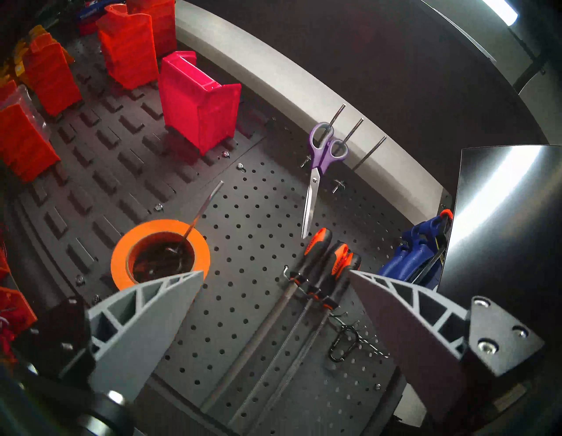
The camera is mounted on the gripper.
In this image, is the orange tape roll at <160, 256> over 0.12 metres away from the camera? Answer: yes
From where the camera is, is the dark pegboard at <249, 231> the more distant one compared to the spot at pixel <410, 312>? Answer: yes
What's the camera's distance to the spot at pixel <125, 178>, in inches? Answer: 12.6 inches
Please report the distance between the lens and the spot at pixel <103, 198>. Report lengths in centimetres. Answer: 29.9 centimetres
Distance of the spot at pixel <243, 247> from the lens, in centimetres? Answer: 33.5 centimetres
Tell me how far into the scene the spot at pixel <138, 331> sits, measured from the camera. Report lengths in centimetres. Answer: 6.1 centimetres
